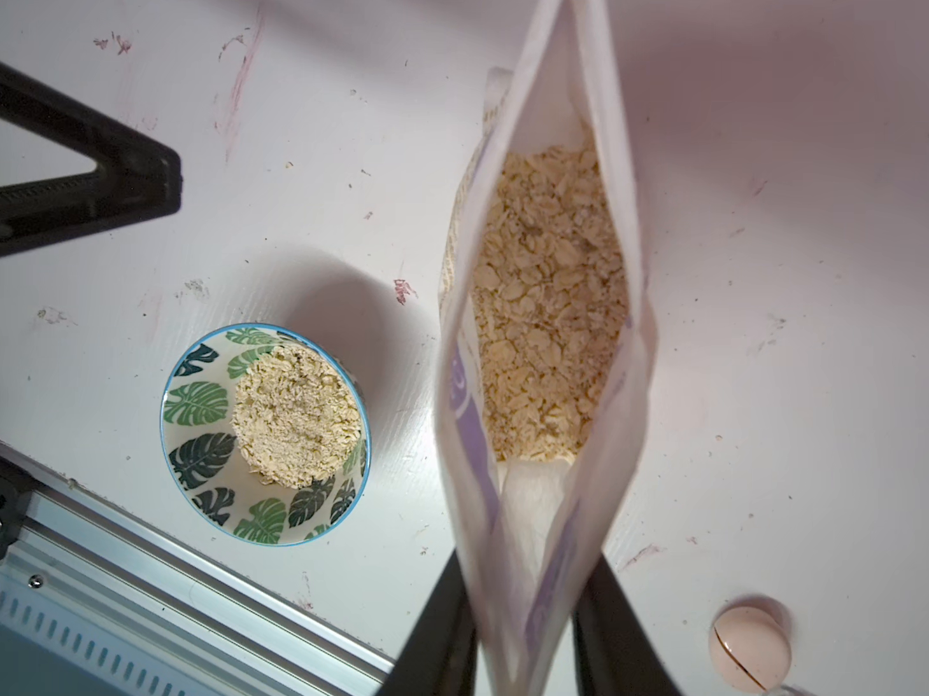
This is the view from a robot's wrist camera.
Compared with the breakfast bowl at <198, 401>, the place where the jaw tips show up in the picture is lower.
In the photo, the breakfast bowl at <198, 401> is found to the left of the gripper.
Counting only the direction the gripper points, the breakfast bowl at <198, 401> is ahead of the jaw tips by 0.142 m.
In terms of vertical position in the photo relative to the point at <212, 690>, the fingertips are further up.
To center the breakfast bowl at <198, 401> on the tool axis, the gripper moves 0.193 m left and 0.070 m down.
